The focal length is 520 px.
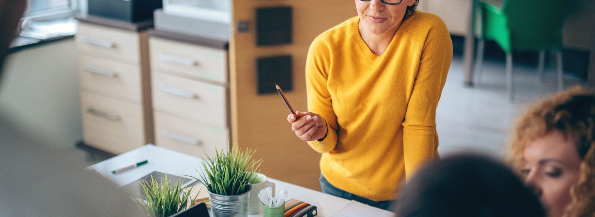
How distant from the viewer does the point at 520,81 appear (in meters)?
4.60

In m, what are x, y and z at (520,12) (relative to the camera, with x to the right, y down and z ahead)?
(1.64, -0.70, 3.84)

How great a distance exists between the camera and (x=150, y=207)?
3.80 ft

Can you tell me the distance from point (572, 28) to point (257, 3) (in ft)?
10.4

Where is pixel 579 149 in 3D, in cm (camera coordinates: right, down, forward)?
(53, 8, 98)

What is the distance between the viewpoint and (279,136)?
2553 millimetres

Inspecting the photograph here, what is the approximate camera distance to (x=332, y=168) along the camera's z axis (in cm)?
160

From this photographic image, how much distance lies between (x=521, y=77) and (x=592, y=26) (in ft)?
2.45

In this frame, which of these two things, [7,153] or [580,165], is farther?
[580,165]

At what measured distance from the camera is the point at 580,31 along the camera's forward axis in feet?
14.1

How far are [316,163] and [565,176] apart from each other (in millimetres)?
1724

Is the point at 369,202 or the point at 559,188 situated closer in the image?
the point at 559,188

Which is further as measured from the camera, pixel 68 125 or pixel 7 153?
pixel 68 125

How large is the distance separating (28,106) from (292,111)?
2372mm

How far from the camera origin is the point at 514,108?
402 centimetres

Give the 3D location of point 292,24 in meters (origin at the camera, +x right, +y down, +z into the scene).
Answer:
(-0.02, -0.39, 2.44)

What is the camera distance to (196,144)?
2820mm

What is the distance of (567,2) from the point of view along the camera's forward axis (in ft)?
12.5

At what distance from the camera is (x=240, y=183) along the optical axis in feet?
3.98

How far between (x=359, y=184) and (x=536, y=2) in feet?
9.61

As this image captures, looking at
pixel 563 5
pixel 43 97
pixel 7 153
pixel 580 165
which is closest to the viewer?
pixel 7 153

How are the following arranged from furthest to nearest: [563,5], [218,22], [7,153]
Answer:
[563,5] → [218,22] → [7,153]

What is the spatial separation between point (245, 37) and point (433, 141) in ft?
3.90
